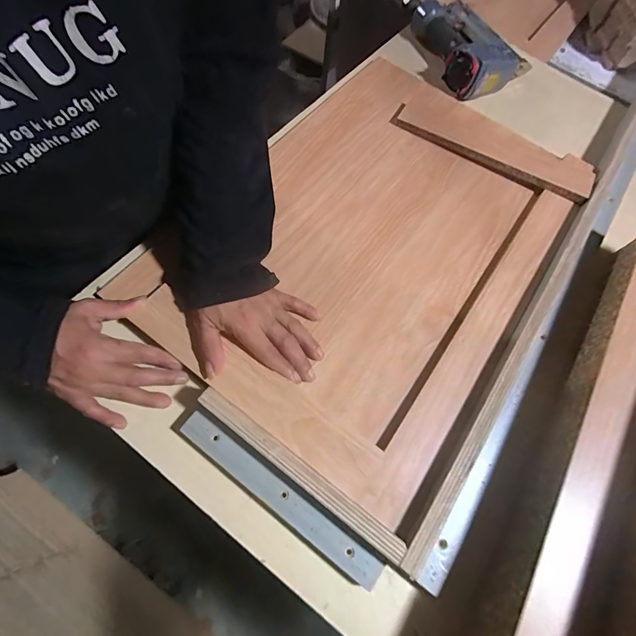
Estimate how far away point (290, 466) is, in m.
0.318
